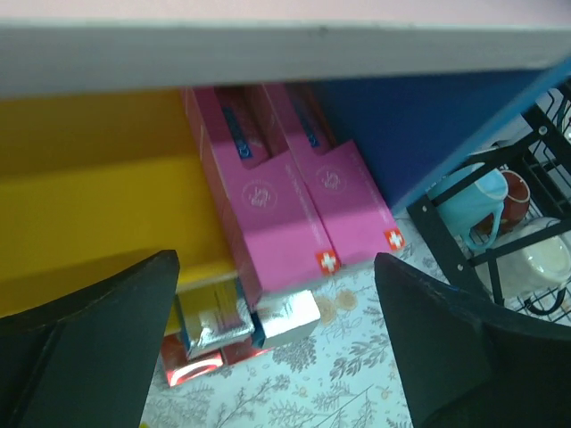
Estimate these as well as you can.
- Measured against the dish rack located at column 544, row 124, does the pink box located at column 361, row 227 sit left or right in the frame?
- left
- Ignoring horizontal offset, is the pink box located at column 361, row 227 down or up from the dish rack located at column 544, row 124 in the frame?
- down
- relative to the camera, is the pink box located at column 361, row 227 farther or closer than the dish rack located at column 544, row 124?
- closer
